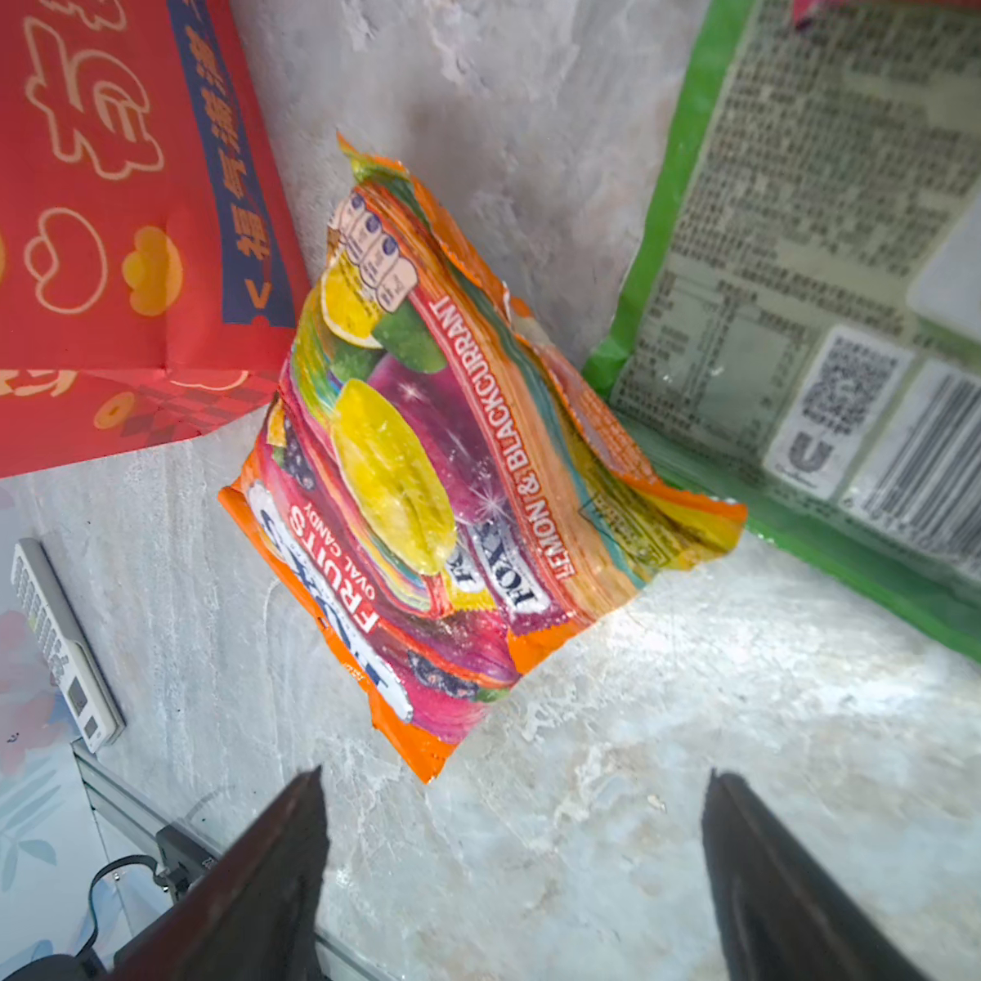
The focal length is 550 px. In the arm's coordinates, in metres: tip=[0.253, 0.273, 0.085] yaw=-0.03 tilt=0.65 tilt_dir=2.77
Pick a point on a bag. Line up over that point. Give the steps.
Bag: at (446, 495)
Where the gripper would land: (662, 629)
Gap right in the image ≈ -0.045 m
Gap up in the image ≈ 0.037 m
Image right, in the arm's axes = (cos(yaw), sin(yaw)) = (cos(-0.03), sin(-0.03)) = (1.000, -0.030)
Image up, in the arm's axes = (-sin(yaw), cos(yaw)) = (0.030, 1.000)
Move = gap right · image right + gap up · image up = -0.045 · (1.000, -0.030) + 0.037 · (0.030, 1.000) = (-0.044, 0.038) m
Goal = tip + move = (0.253, 0.273) + (-0.044, 0.038) = (0.209, 0.311) m
Length of the move = √((-0.044)² + 0.038²) = 0.058 m
Lined up already (within 0.02 m)? 0.058 ≥ 0.02, so no
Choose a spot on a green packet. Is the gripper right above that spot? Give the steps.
Green packet: at (959, 338)
Where the gripper would land: (662, 629)
Gap right in the image ≈ 0.052 m
Gap up in the image ≈ 0.073 m
Image right, in the arm's axes = (cos(yaw), sin(yaw)) = (cos(-0.03), sin(-0.03)) = (1.000, -0.030)
Image up, in the arm's axes = (-sin(yaw), cos(yaw)) = (0.030, 1.000)
Move = gap right · image right + gap up · image up = 0.052 · (1.000, -0.030) + 0.073 · (0.030, 1.000) = (0.054, 0.071) m
Goal = tip + move = (0.253, 0.273) + (0.054, 0.071) = (0.307, 0.344) m
Length of the move = √(0.054² + 0.071²) = 0.089 m
Lined up (within 0.02 m)? 0.089 ≥ 0.02, so no
